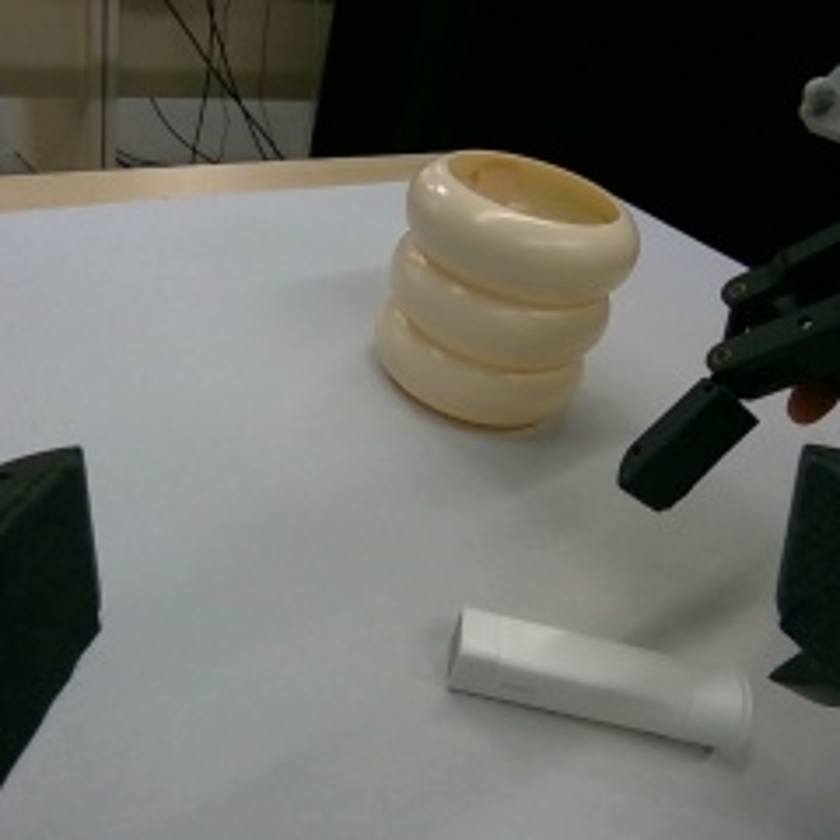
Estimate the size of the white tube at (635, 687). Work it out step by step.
Real span ≈ 9.2 cm
Opposite edges: (452, 646), (749, 713)
Span in pixels = √((749 - 452)² + (713 - 646)²) = 304 px
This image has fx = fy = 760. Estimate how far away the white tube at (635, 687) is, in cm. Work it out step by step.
Depth = focal length × real span / span in pixels = 760 × 9.2 / 304 = 23.0 cm
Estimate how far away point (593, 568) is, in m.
0.30
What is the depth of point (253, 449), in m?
0.31
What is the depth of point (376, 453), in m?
0.33
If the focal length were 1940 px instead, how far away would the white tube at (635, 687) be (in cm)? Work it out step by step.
Depth = focal length × real span / span in pixels = 1940 × 9.2 / 304 = 58.7 cm
